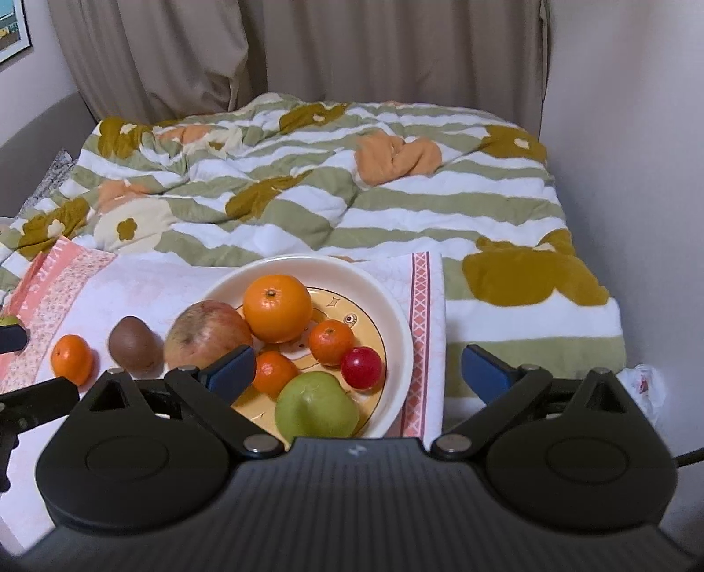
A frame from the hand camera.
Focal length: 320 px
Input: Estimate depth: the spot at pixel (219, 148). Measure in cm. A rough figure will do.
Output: 96 cm.
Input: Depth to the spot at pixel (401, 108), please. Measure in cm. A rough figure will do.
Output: 105 cm.
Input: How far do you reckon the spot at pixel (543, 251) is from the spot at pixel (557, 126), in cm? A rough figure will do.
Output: 73 cm.
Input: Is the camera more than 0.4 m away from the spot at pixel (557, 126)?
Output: Yes.
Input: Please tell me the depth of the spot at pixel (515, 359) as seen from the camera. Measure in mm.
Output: 371 mm.
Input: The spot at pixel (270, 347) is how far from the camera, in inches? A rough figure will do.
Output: 11 in.
